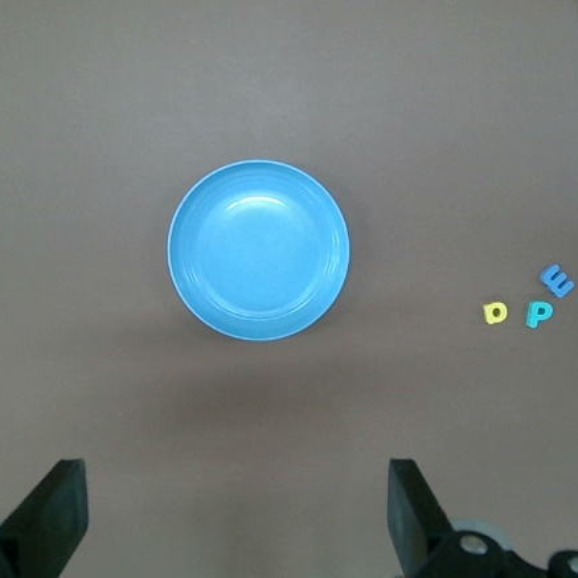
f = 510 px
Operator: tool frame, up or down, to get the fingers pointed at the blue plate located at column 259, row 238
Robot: Up.
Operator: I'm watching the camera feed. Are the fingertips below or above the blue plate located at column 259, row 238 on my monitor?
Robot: Below.
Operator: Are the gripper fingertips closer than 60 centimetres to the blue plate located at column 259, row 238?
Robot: Yep.
